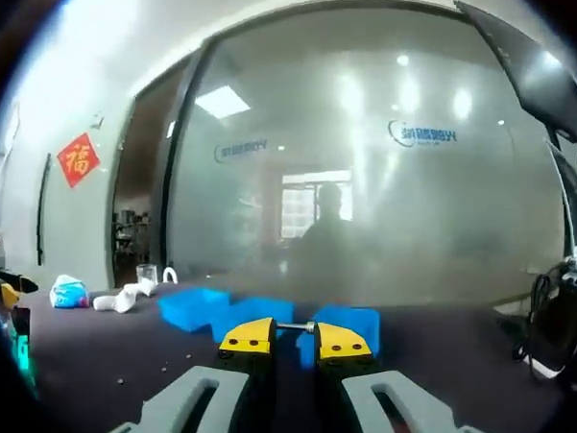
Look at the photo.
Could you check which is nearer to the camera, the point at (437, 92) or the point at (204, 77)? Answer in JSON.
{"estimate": "point at (437, 92)"}
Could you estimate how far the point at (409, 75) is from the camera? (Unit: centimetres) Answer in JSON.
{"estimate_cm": 50.0}
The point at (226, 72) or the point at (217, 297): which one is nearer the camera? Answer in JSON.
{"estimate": "point at (217, 297)"}
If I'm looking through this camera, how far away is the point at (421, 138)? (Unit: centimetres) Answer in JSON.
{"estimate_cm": 48.6}
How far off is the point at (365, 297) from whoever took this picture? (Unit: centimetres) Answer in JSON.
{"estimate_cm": 51.9}
